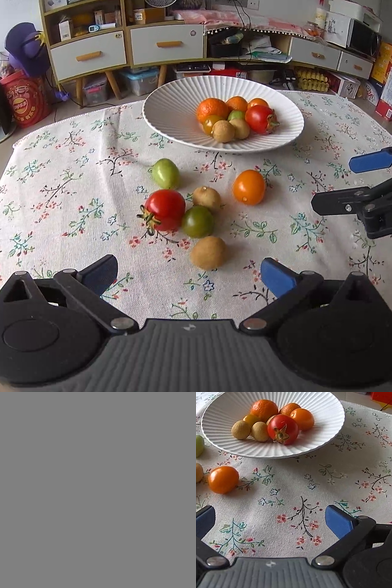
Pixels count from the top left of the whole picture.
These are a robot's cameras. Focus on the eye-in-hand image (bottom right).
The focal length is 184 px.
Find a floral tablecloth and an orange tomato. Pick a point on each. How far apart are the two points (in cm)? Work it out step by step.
Floral tablecloth: at (383, 469), depth ≈ 22.6 cm
Orange tomato: at (223, 479), depth ≈ 20.3 cm
Difference across the image ≈ 21.3 cm
Depth difference = 22.6 - 20.3 = 2.3 cm
Distance = √(difference across the image² + depth difference²) = √(21.3² + 2.3²) = 21.4 cm
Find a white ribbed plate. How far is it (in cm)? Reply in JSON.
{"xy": [227, 435], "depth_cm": 24.4}
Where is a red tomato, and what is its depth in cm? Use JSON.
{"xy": [283, 429], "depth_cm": 20.7}
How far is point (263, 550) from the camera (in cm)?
16.9
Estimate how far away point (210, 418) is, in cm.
26.1
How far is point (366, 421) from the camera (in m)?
0.296
